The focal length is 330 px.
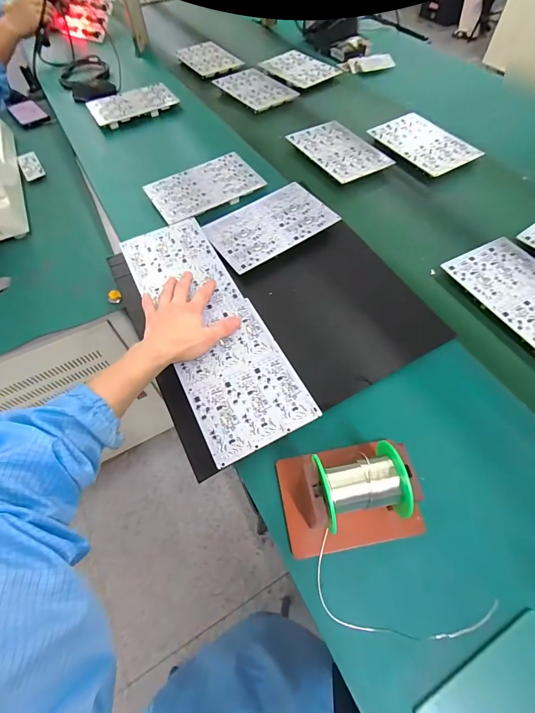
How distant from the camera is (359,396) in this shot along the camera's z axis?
41.9cm

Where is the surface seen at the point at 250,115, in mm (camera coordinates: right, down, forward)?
(-42, -581, 791)

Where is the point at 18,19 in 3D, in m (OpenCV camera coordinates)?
(-0.712, -0.966, 0.943)

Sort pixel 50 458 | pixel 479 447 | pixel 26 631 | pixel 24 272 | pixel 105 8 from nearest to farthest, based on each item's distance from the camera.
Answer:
pixel 26 631, pixel 50 458, pixel 479 447, pixel 24 272, pixel 105 8

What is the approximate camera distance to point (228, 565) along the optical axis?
3.095 ft

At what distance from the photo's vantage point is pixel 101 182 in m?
0.726

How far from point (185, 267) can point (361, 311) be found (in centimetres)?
28.5

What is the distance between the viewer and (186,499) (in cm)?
104.1

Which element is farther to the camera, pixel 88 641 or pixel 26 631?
pixel 88 641

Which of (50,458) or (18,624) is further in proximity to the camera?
(50,458)

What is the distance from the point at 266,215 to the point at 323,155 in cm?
22.8

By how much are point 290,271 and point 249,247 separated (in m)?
0.080

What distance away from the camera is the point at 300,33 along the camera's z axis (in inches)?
40.67

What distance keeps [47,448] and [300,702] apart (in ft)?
1.357

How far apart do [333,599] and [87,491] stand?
3.165 feet

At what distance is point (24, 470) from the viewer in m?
0.275

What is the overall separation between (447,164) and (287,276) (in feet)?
1.392

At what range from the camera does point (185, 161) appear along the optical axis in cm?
76.2

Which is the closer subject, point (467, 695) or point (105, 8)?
point (467, 695)

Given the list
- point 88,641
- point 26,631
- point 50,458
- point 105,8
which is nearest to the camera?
point 26,631

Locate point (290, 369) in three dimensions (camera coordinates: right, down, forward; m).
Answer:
(0.030, 0.017, 0.426)

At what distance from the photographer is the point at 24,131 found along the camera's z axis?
0.863 meters

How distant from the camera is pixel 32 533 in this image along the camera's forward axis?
248mm
